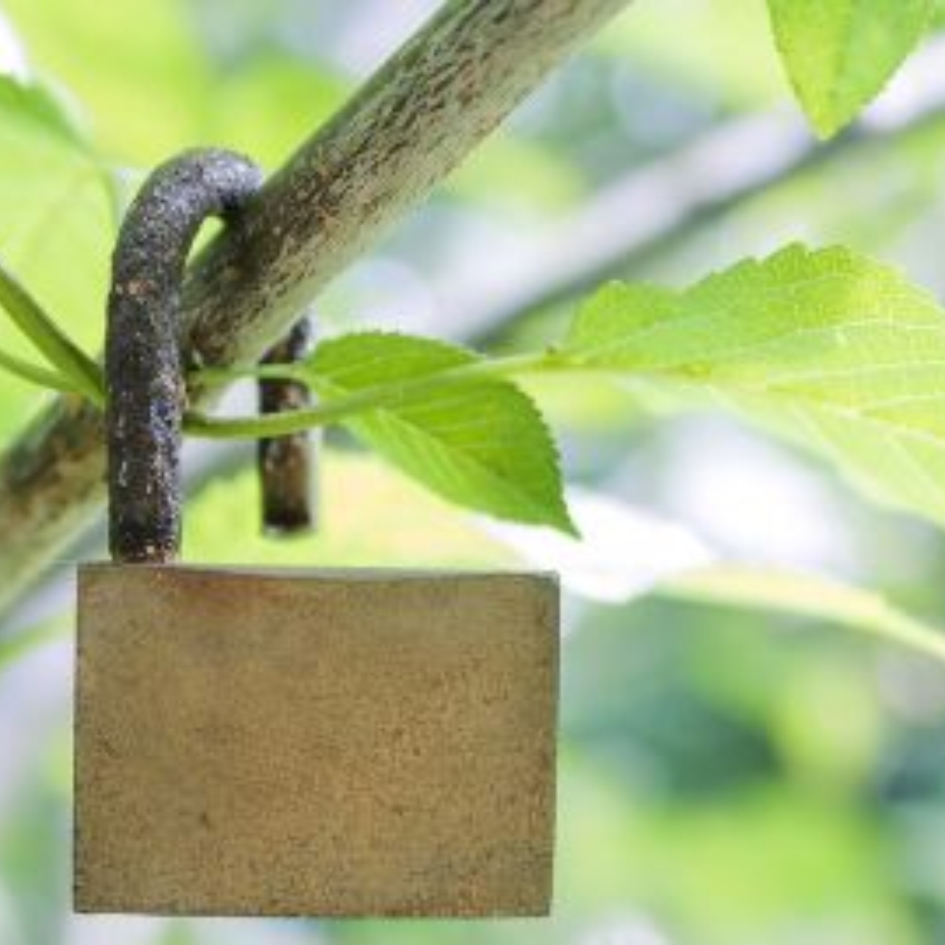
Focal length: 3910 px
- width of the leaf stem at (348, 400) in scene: 0.2 centimeters
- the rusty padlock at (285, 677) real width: 4.4 centimeters
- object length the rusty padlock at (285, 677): 6.4 centimeters
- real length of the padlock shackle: 3.4 centimeters
